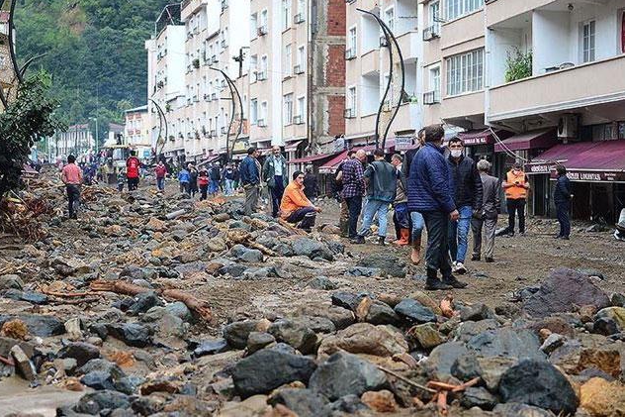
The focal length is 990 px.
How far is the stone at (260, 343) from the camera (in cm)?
741.8
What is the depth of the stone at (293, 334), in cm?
744.9
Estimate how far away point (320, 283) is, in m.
11.258
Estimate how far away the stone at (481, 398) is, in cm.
592.6
